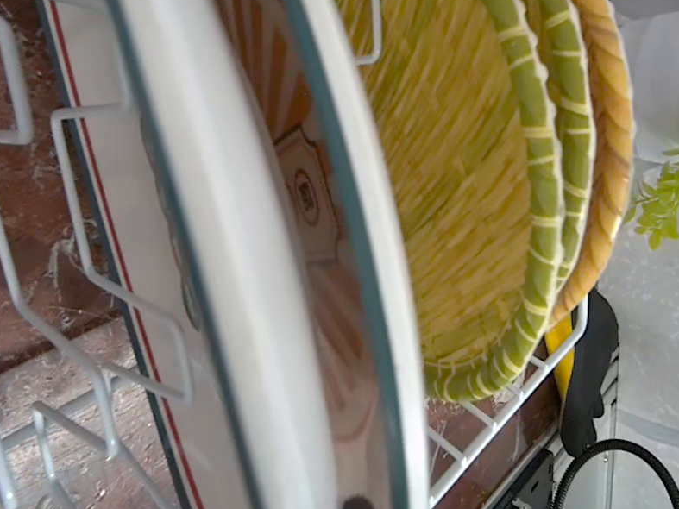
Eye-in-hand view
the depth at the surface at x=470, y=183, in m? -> It's about 0.183 m away.
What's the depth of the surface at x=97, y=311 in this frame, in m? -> Estimated at 0.239 m.
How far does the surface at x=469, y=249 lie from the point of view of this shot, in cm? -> It's roughly 19.1 cm from the lens.
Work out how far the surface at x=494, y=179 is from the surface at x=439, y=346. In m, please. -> Estimated: 0.069 m.
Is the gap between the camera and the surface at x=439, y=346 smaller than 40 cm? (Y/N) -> Y
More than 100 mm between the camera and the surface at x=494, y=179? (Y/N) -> Y
